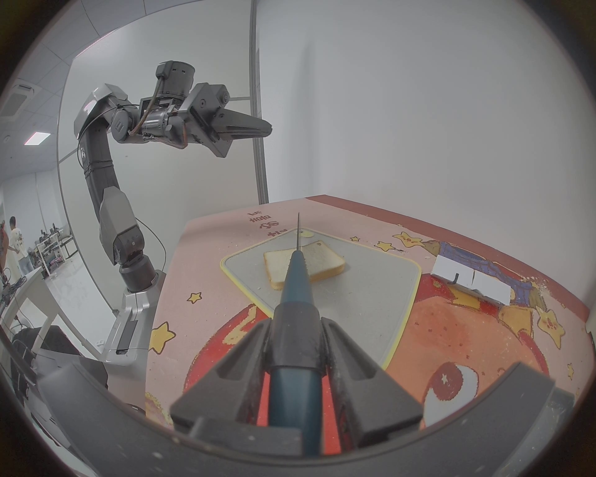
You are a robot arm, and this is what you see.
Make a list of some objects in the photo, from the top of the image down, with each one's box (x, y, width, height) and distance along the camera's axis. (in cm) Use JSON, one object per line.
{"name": "gray cutting board", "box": [221, 229, 200, 139], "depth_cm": 16.1}
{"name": "bread slice", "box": [264, 240, 81, 50], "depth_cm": 21.6}

